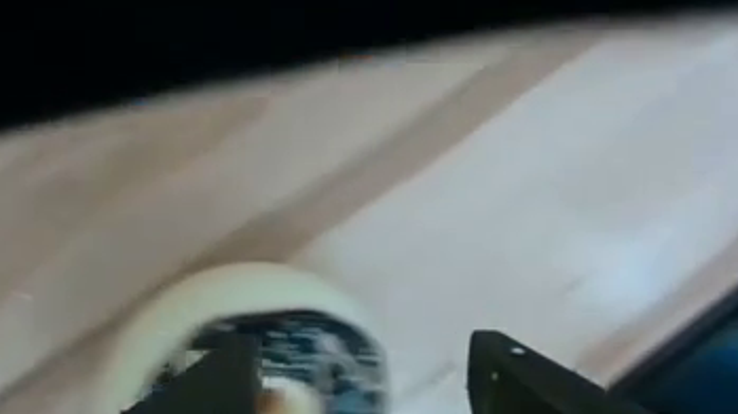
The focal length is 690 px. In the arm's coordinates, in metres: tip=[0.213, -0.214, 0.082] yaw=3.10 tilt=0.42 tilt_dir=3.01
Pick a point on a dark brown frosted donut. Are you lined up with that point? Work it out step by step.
Dark brown frosted donut: at (316, 391)
Going straight down, the gripper lands at: (213, 206)
Gap right in the image ~ 0.018 m
Gap up in the image ~ -0.047 m
Image right, in the arm's axes = (cos(yaw), sin(yaw)) = (cos(3.10), sin(3.10)) = (-0.999, 0.042)
Image up, in the arm's axes = (-sin(yaw), cos(yaw)) = (-0.042, -0.999)
Move = gap right * image right + gap up * image up = 0.018 * (-0.999, 0.042) + (-0.047) * (-0.042, -0.999) = (-0.016, 0.048) m
Target = tip + move = (0.213, -0.214) + (-0.016, 0.048) = (0.197, -0.166) m
Length of the move = sqrt((-0.016)**2 + 0.048**2) = 0.051 m
Lined up (within 0.02 m)? 0.051 >= 0.02, so no
